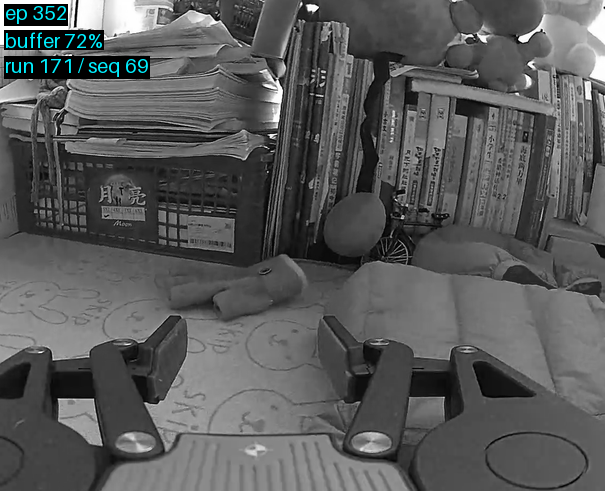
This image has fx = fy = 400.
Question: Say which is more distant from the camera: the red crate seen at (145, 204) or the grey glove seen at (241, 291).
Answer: the red crate

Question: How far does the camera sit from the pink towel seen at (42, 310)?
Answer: 0.318 m

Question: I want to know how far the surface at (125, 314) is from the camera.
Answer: 0.341 m

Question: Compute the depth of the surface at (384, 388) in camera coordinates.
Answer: 0.080 m

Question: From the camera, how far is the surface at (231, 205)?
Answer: 0.459 m

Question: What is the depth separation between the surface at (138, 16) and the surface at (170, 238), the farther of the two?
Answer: 0.100 m

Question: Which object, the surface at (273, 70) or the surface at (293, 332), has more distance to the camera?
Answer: the surface at (273, 70)

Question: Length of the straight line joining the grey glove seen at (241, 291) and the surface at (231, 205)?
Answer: 0.125 m

